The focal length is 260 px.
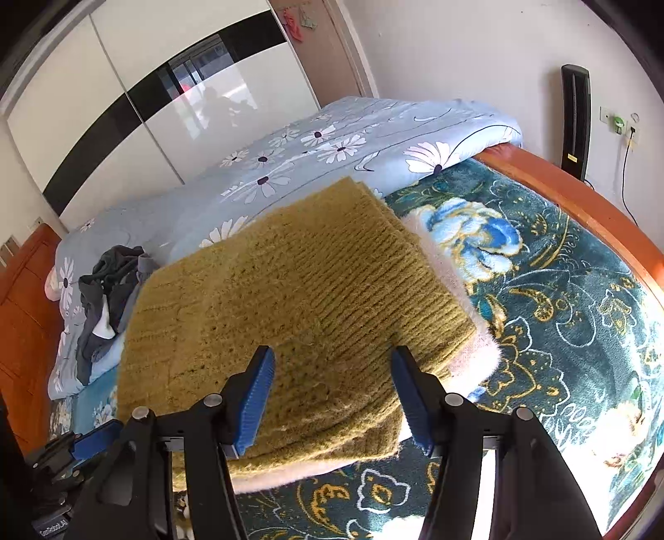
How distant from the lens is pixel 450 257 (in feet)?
1.09

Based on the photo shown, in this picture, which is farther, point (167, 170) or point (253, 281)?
point (167, 170)

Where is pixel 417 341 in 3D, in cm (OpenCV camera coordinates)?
(4.2, 2.8, 11.8)

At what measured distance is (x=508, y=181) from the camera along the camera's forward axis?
1.287ft

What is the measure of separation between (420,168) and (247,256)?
0.41 m

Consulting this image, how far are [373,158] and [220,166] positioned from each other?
3.230ft

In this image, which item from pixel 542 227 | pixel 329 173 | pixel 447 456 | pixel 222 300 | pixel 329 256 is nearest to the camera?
pixel 447 456

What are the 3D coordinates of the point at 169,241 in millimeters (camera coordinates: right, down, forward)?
(-528, -142, 707)

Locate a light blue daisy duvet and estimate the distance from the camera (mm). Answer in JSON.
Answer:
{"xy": [332, 141], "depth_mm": 689}

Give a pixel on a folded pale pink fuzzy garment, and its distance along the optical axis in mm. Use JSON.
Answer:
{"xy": [477, 357], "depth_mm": 147}

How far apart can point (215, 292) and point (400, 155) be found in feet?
1.43

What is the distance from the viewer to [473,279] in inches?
11.67

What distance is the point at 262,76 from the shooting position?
1.17 meters

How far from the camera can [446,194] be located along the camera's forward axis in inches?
16.63

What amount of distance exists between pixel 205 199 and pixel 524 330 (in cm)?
100.5

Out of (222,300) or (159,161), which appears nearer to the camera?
(222,300)

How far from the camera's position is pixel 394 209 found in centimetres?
45.0

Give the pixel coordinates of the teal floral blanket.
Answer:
(560, 290)

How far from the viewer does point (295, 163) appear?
635 mm

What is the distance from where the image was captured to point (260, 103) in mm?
1290
